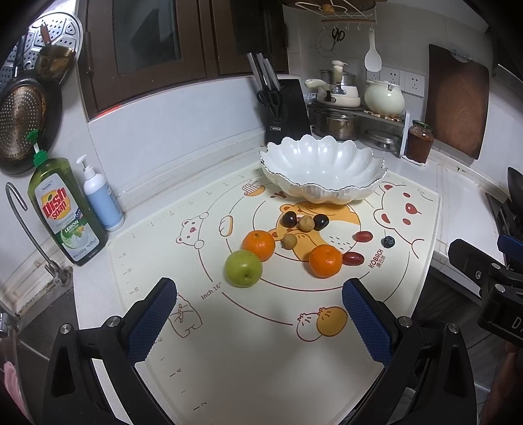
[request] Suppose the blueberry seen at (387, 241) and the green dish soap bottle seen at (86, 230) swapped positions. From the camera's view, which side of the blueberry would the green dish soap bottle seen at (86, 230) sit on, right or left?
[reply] right
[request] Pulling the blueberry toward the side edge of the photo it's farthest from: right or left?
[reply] left
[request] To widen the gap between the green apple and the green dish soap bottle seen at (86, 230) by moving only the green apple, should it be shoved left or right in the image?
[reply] right
